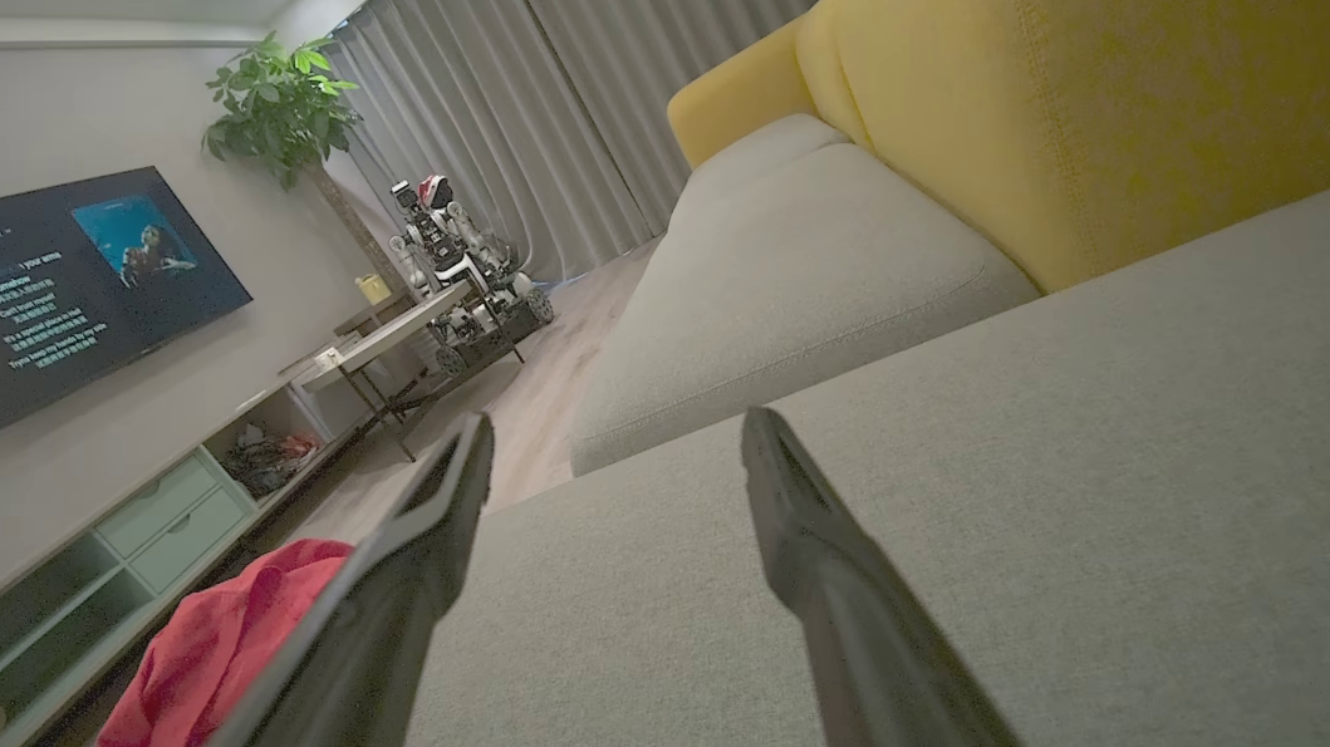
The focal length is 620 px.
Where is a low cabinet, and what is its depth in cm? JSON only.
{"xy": [131, 553], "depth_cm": 191.6}
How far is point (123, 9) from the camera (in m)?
2.894
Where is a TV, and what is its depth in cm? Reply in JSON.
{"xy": [30, 288], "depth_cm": 215.0}
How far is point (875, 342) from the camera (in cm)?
63.6
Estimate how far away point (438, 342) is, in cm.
340.0
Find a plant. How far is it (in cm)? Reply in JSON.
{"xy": [286, 106], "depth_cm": 323.4}
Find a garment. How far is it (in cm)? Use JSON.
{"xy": [217, 653], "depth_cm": 43.1}
